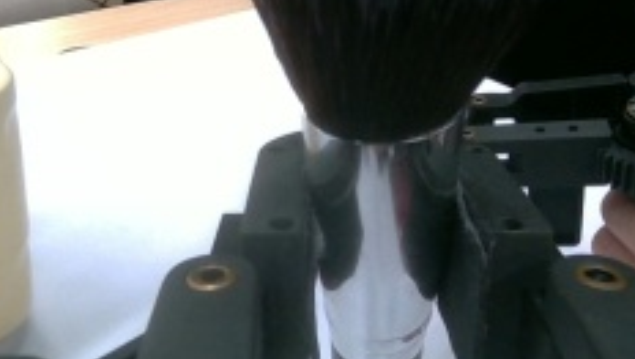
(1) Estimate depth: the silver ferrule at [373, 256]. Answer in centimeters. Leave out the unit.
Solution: 8.7
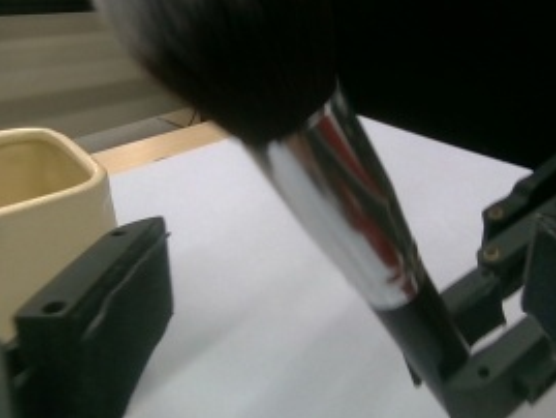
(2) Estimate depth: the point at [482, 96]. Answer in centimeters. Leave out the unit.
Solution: 89.9
